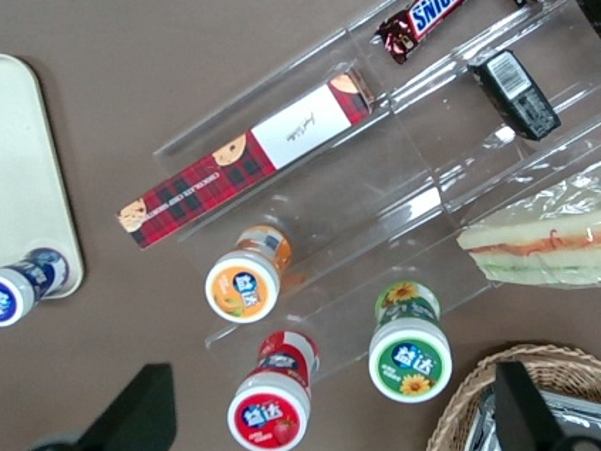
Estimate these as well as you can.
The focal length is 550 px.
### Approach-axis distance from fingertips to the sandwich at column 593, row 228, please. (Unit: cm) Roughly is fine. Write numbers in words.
seventeen centimetres

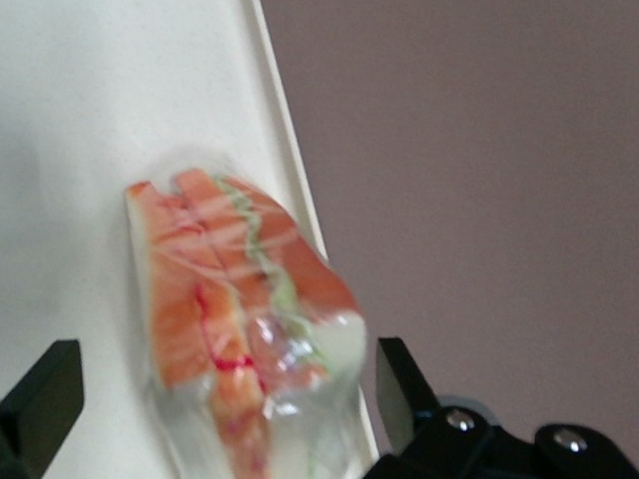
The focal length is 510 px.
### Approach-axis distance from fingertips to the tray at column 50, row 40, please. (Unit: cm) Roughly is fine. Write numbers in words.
six centimetres

